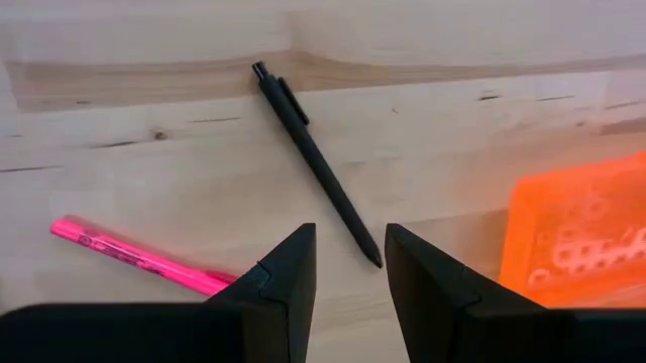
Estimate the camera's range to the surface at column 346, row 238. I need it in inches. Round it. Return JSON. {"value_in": 8}
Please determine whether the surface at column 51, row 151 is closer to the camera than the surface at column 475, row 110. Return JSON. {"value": true}
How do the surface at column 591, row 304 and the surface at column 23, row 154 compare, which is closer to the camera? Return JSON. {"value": "surface at column 23, row 154"}
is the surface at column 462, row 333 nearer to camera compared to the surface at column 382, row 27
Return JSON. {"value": true}
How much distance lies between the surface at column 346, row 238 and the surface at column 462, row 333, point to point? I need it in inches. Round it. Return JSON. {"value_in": 6}
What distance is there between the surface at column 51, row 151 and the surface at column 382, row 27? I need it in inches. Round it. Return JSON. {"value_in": 8}
